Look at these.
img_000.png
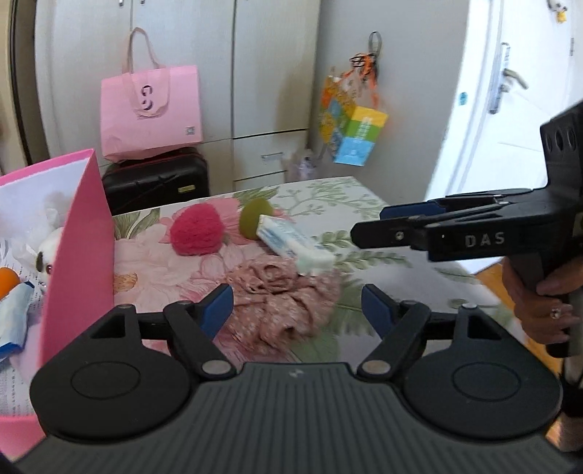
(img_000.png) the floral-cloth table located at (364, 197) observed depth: 420 millimeters.
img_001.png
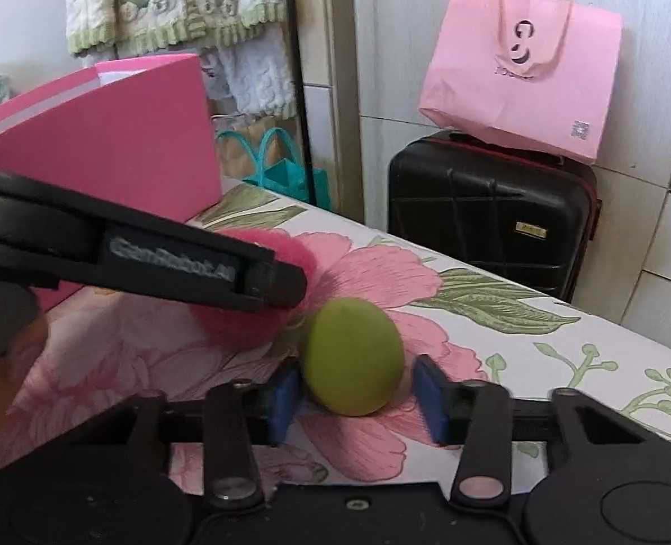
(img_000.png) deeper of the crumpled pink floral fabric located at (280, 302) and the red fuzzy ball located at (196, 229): The red fuzzy ball.
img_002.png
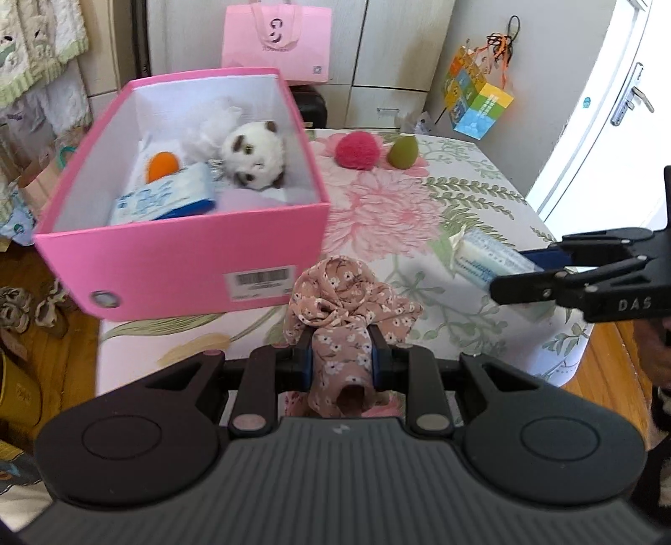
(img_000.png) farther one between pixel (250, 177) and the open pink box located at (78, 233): Pixel (250, 177).
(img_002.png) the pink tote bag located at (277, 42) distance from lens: 725 millimeters.
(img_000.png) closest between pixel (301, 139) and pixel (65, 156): Pixel (65, 156).
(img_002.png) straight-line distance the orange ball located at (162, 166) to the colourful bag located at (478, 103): 812 millimeters.
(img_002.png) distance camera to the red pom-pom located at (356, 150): 388 millimeters.
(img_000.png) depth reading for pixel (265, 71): 890 millimeters.
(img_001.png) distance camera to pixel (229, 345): 188 millimeters.
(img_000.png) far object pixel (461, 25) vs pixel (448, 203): Pixel (461, 25).
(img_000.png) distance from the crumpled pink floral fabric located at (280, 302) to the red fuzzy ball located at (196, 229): 121 millimeters.
